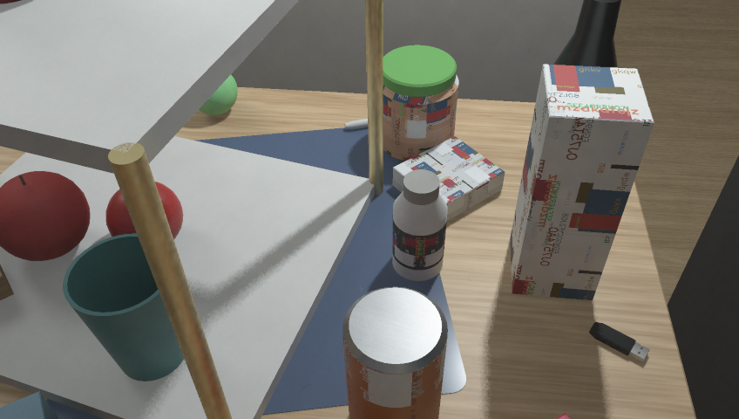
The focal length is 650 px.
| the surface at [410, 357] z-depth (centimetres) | 39 |
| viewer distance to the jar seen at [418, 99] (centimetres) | 65 |
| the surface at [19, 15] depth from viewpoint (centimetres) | 36 |
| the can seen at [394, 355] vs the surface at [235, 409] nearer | can seen at [394, 355] |
